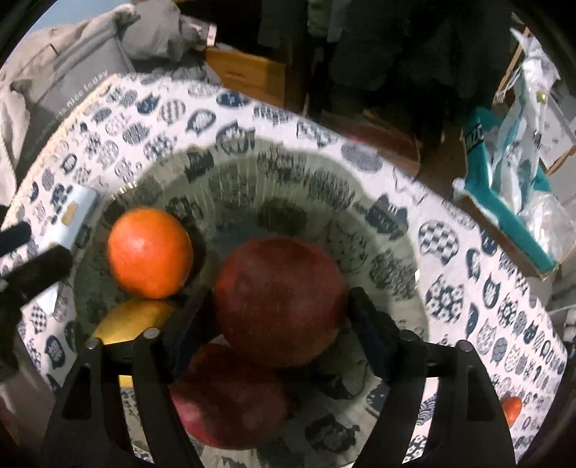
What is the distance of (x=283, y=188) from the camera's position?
0.181m

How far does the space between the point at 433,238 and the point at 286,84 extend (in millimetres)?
574

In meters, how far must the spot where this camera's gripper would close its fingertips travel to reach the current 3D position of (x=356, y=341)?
0.068

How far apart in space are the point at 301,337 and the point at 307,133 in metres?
0.170

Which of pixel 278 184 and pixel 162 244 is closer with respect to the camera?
pixel 162 244

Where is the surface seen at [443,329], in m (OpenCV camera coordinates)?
(0.128, 0.075, 0.124)

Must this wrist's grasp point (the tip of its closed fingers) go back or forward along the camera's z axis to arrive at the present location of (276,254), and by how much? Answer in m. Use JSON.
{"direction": "back", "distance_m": 0.037}

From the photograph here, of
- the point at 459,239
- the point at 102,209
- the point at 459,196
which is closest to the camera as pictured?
the point at 459,239

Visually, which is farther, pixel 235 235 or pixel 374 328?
pixel 235 235

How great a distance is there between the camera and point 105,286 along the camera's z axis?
13.8 cm

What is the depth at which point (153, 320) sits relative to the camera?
0.114m

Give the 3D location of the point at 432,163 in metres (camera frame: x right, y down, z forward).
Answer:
(0.353, -0.159, 0.401)

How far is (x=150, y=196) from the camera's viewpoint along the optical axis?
0.171m

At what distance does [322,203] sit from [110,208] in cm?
17.5

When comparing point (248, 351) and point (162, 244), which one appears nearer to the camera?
point (248, 351)

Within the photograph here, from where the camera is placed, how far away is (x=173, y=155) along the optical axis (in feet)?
0.636

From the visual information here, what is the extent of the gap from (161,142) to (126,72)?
281 mm

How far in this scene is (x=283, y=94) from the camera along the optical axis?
562 mm

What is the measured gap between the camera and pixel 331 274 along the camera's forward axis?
94 mm

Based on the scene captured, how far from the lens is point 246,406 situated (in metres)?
0.080

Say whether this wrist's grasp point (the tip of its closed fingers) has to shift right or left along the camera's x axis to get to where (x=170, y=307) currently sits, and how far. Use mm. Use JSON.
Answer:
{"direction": "left", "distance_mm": 73}

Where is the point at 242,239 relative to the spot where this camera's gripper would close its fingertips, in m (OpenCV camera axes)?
(-0.030, -0.031, 0.047)

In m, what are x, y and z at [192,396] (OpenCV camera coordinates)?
(-0.040, 0.076, 0.077)

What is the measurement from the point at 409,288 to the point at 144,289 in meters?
0.187

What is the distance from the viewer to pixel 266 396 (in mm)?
88

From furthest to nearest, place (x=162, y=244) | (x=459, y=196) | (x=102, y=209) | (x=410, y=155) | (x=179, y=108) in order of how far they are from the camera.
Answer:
(x=410, y=155) > (x=459, y=196) > (x=179, y=108) > (x=102, y=209) > (x=162, y=244)

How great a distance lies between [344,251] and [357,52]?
31.4 cm
